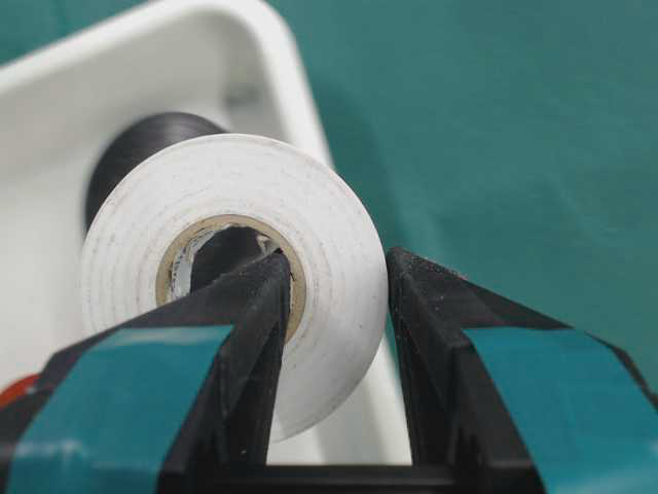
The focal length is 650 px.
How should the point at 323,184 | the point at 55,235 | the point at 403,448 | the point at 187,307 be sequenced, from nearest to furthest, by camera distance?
the point at 187,307
the point at 323,184
the point at 403,448
the point at 55,235

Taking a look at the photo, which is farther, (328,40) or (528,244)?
(328,40)

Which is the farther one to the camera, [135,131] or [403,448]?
[135,131]

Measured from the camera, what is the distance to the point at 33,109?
0.805 feet

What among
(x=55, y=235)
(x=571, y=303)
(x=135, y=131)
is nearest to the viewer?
(x=571, y=303)

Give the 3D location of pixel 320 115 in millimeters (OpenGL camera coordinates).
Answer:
(1, 48, -250)

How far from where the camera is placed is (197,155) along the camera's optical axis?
0.154 metres

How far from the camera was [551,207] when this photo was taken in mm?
225

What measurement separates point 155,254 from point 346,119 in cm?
11.6

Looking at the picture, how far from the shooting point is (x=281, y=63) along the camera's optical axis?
21.2cm

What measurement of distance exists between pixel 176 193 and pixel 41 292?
148 mm

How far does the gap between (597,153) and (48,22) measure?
0.233 meters

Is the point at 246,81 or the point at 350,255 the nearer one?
the point at 350,255

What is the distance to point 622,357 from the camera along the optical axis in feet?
0.258

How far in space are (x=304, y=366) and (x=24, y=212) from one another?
18.0 cm

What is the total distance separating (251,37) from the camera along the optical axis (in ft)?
0.715

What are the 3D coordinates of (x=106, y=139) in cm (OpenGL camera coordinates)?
(-8.7, 4.2, -26.9)

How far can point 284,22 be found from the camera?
0.844 feet

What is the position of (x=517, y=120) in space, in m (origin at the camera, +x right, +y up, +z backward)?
(0.070, 0.043, -0.231)

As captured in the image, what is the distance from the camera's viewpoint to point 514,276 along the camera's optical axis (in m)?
0.226

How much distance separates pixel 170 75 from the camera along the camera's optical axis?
0.243 m

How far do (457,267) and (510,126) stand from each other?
0.053m

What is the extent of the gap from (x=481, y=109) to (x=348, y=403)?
0.116 metres
